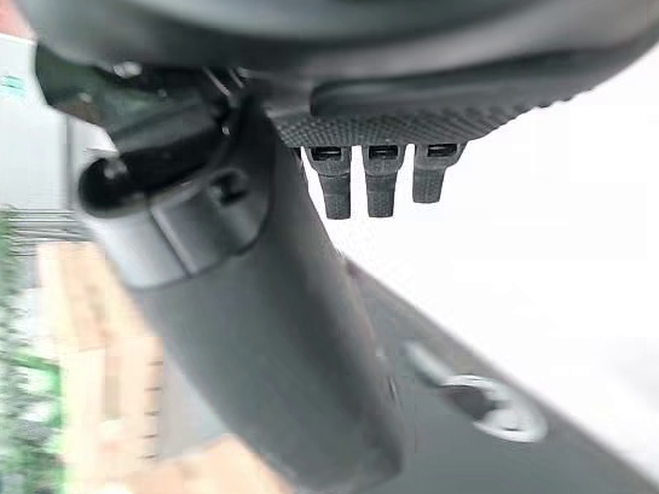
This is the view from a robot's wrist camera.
- What is the depth value of the point at [203, 390]?
- 6.5 cm
- How much is the distance from the point at [71, 94] to the point at [284, 111]?
- 3.1 cm
- Does the point at [284, 111] fall at a range of less than 5 cm from the camera?
- no
- What is the distance between the point at [232, 100] and the point at [203, 390], measured point to point?
- 4.9 cm
- How far off is the point at [565, 412] from the point at [527, 91]?
- 61.3 cm
